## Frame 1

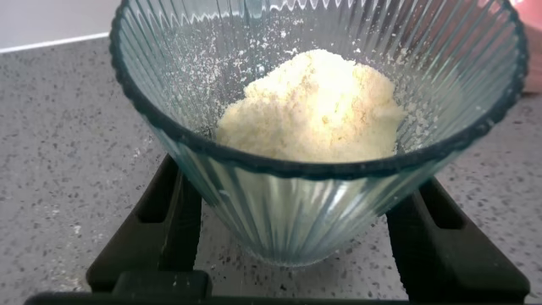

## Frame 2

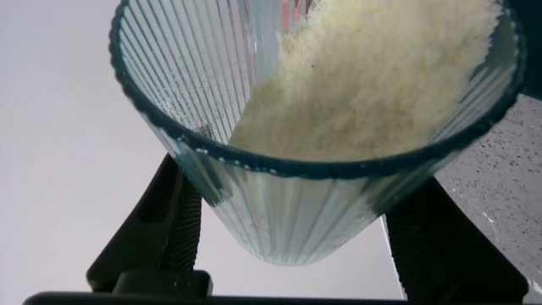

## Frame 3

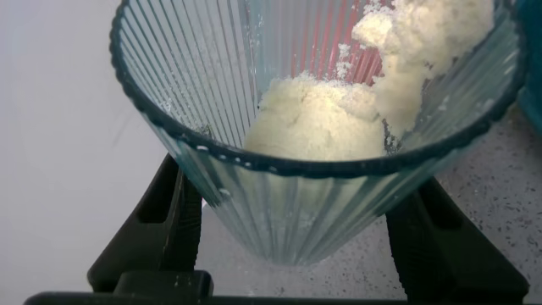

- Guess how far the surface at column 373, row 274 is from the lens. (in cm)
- 29.3 centimeters.
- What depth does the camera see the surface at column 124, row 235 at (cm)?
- 7.3 centimeters.
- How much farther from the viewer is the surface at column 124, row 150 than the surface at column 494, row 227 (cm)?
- 25.9 centimeters.
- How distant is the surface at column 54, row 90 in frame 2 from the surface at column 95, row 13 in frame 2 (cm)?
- 11.4 centimeters.
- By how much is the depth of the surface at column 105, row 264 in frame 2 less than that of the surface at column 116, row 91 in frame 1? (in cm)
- 15.9 centimeters.
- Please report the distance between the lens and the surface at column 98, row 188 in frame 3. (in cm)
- 51.6 centimeters.
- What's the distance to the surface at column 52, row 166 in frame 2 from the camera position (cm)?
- 37.3 centimeters.
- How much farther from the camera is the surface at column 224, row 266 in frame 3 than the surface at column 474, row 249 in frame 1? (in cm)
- 44.9 centimeters.
